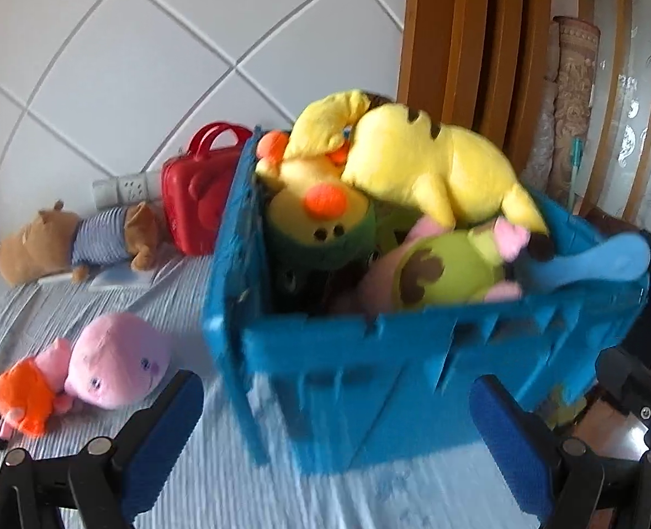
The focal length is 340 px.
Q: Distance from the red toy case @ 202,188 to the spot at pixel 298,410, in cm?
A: 56.9 cm
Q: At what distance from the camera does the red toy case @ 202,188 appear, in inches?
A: 26.8 in
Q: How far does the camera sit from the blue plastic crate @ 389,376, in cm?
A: 23.0 cm
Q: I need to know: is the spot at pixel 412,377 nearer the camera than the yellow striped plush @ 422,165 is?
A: Yes
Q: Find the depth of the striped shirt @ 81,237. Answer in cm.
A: 64.5 cm
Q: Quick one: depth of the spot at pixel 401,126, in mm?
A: 347 mm
